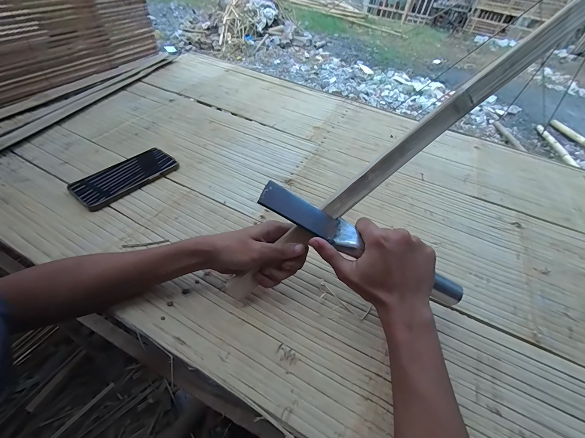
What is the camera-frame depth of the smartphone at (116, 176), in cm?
47.1
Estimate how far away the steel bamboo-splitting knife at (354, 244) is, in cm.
30.8
